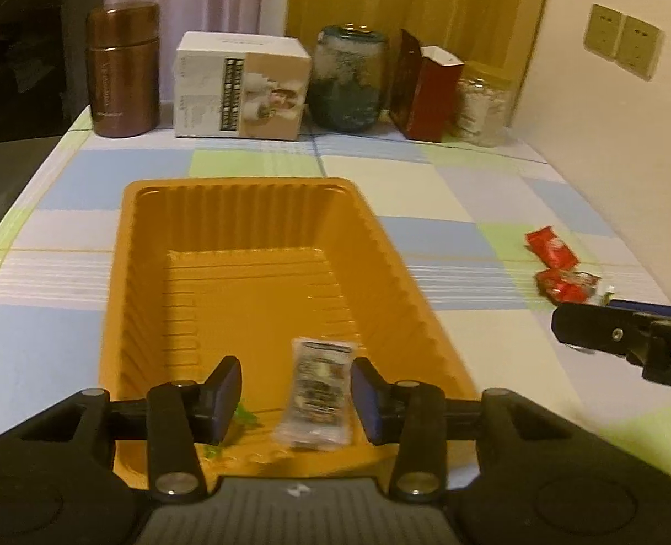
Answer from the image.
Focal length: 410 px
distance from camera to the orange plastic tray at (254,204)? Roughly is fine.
37 cm
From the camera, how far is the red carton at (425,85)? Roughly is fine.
58 cm
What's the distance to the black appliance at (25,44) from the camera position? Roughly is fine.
53 cm
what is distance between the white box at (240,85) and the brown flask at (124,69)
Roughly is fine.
17 cm
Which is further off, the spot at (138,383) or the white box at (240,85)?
The white box at (240,85)
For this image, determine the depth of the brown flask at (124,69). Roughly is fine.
46 cm
